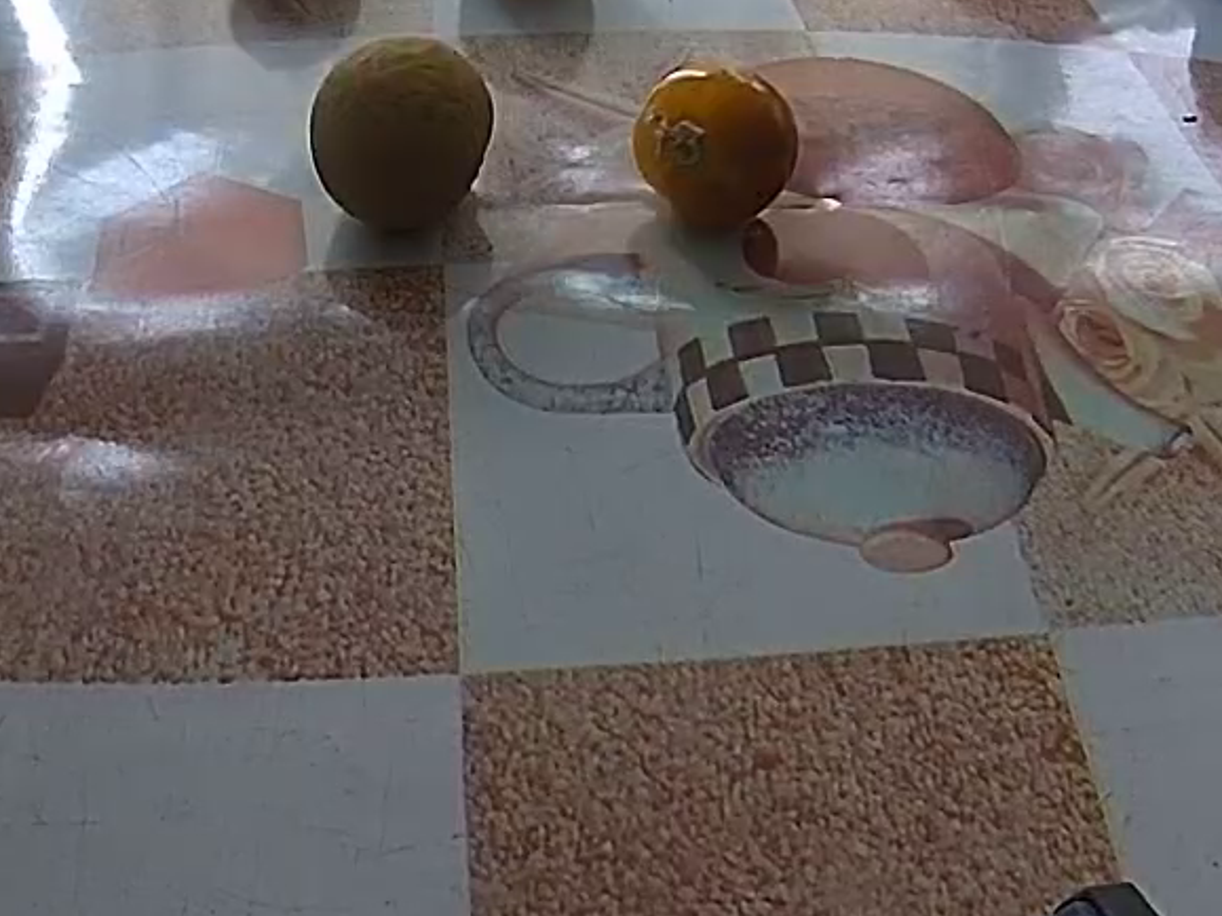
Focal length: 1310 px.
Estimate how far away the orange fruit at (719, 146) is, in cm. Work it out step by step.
Real size: about 2.3 cm
Edges: (664, 77), (767, 205)
Apparent size = sqrt((767 - 664)^2 + (205 - 77)^2) = 164 px
Distance = focal length * real size / apparent size = 1310 * 2.3 / 164 = 18.4 cm
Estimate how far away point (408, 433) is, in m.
0.157
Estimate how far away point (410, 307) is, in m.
0.170
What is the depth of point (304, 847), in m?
0.122
